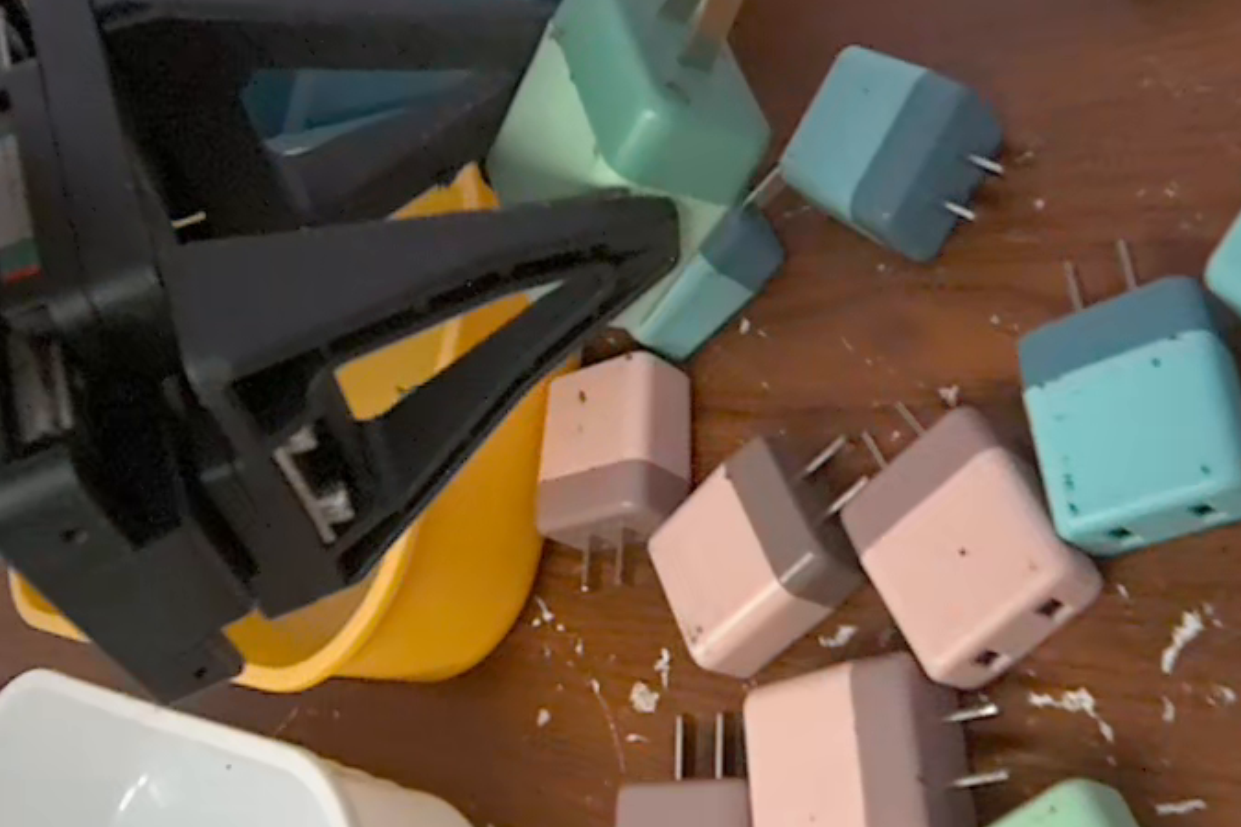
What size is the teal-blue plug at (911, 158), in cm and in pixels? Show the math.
True span ≈ 5.0 cm
Opposite edges: (812, 103), (971, 192)
Span in pixels = √((971 - 812)² + (192 - 103)²) = 182 px
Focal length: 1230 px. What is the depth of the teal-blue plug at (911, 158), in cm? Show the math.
Distance = focal length × true span / span in pixels = 1230 × 5.0 / 182 = 33.8 cm
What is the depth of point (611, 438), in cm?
35.8
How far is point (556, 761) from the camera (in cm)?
36.9
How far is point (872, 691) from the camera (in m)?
0.282
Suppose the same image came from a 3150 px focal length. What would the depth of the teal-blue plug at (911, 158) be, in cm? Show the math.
Distance = focal length × true span / span in pixels = 3150 × 5.0 / 182 = 86.5 cm
